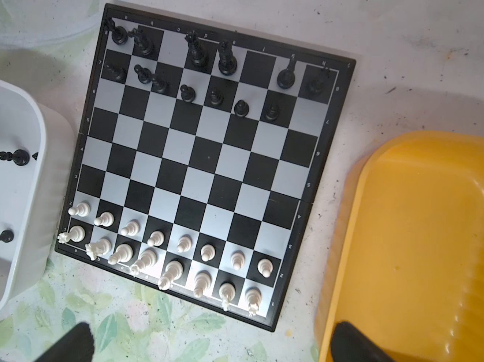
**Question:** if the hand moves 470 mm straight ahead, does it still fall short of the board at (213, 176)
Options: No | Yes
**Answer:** No

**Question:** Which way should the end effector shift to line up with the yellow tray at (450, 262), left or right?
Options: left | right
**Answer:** right

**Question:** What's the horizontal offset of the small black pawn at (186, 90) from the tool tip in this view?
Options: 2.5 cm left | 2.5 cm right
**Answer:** 2.5 cm left

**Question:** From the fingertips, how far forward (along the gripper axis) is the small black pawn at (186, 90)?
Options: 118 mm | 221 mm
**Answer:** 221 mm

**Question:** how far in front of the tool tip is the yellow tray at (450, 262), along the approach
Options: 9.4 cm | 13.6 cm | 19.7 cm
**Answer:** 13.6 cm

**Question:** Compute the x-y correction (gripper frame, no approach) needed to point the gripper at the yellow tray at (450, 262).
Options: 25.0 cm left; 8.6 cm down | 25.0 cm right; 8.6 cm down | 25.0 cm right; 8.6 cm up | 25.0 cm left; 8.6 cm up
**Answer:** 25.0 cm right; 8.6 cm down

